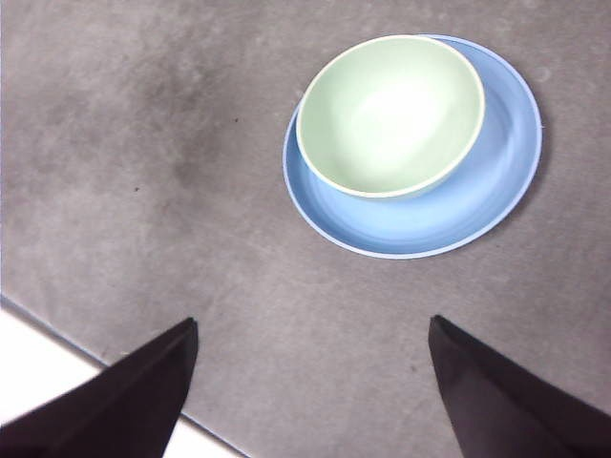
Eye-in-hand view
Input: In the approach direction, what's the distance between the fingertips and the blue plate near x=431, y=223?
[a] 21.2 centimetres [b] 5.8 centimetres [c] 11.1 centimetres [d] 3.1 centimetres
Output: a
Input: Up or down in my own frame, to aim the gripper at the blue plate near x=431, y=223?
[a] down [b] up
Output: a
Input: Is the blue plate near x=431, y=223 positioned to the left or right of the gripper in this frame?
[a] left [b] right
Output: b
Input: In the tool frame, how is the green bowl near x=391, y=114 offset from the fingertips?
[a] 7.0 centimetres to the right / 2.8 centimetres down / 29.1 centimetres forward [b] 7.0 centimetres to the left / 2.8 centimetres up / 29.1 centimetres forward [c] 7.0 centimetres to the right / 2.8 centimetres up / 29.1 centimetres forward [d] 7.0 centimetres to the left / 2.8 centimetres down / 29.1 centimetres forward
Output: c
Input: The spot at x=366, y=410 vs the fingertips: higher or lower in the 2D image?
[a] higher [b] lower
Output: b
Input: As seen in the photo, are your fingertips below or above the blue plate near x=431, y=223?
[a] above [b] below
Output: b
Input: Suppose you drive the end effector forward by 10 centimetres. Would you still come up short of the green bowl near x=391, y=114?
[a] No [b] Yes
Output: b
